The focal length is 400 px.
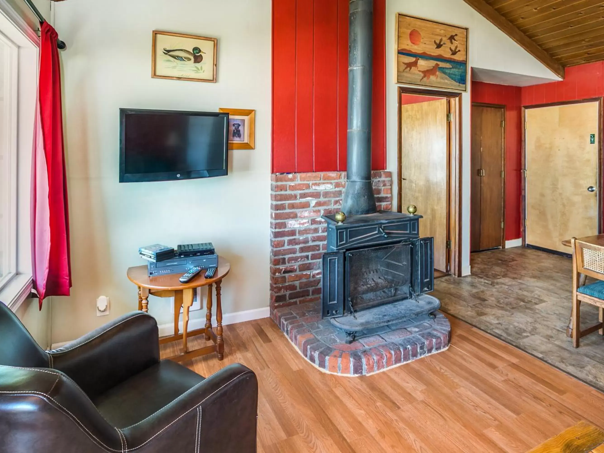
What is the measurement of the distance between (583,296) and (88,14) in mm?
3577

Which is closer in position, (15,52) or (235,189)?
(15,52)

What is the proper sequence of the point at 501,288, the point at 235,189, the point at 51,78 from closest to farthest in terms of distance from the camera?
the point at 51,78
the point at 235,189
the point at 501,288

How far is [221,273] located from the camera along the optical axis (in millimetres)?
2440

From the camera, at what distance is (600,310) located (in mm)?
2843

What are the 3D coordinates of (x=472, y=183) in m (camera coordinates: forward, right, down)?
(5.13, 2.19, -0.55)

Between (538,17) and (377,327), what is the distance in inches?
143

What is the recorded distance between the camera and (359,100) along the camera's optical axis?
2.91m

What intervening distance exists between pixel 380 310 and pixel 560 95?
4078mm

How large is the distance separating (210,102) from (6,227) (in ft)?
4.76

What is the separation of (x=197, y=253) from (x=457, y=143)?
114 inches

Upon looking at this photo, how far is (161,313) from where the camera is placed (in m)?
2.82

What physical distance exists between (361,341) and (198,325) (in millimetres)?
1200

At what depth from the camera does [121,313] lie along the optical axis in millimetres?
2713

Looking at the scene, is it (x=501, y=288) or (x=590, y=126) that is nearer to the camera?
(x=501, y=288)

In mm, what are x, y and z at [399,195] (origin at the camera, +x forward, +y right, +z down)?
(3619, 890, -286)

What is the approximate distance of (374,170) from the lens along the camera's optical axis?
11.3 ft

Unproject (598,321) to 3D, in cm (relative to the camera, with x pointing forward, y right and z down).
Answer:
(305, 227, 73)

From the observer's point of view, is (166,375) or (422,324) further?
(422,324)

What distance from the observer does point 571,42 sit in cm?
428

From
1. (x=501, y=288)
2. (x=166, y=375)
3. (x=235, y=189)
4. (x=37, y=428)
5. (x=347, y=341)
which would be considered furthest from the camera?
(x=501, y=288)

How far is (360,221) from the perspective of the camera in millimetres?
2749

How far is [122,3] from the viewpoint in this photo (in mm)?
2490
